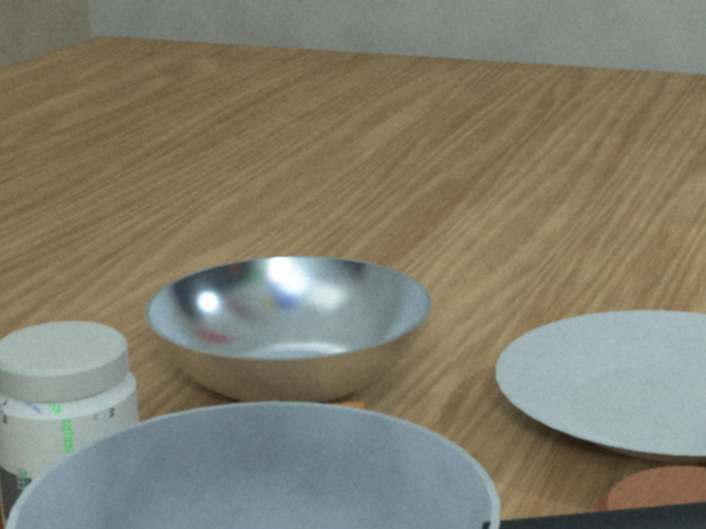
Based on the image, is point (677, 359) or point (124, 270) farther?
point (124, 270)

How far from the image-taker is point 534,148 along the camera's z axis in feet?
4.267

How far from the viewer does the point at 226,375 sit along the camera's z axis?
751mm

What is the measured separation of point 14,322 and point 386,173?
411mm

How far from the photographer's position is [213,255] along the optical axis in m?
1.038

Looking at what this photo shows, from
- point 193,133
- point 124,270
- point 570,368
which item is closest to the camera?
point 570,368

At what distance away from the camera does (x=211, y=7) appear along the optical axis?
1.787m

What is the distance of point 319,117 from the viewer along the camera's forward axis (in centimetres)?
142.5

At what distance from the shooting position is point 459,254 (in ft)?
3.379

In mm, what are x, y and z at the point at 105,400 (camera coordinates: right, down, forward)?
(-101, 56, 586)

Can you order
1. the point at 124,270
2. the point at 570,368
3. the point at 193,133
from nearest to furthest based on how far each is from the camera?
the point at 570,368, the point at 124,270, the point at 193,133

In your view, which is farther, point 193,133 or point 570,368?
point 193,133

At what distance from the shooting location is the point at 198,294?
861 millimetres

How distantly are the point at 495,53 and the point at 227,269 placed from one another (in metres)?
0.865

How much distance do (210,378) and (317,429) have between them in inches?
7.70

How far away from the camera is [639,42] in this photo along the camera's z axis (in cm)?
160.0

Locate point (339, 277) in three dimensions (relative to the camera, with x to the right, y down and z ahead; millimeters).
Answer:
(-8, 8, 881)

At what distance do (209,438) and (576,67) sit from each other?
3.728 ft

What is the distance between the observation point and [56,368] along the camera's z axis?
0.574 metres

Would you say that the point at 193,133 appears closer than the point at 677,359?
No

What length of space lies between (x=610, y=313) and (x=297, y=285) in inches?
7.57

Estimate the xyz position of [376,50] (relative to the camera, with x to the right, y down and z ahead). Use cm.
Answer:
(2.9, -25.9, 172.2)

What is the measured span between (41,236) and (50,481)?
1.912 feet
